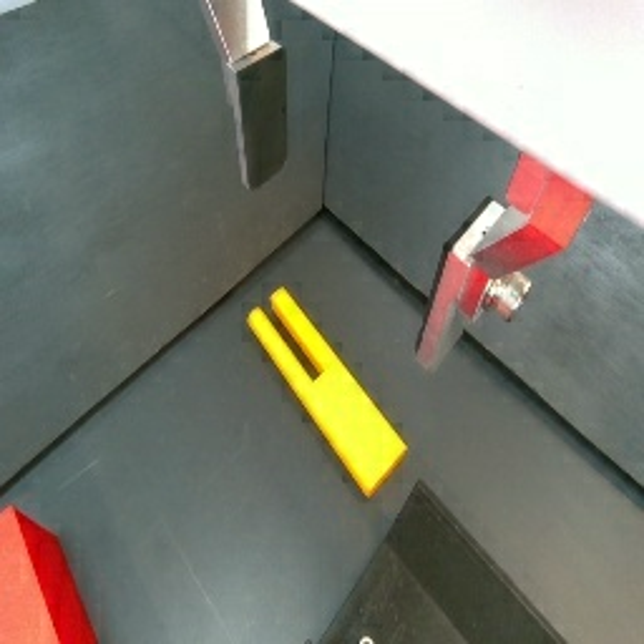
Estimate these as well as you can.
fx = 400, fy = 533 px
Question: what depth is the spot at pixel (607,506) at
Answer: 278 millimetres

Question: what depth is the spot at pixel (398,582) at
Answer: 250 millimetres

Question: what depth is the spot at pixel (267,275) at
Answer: 378 millimetres

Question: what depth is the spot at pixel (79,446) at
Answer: 299 millimetres

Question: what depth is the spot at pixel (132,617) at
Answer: 247 millimetres

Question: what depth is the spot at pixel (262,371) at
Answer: 330 millimetres

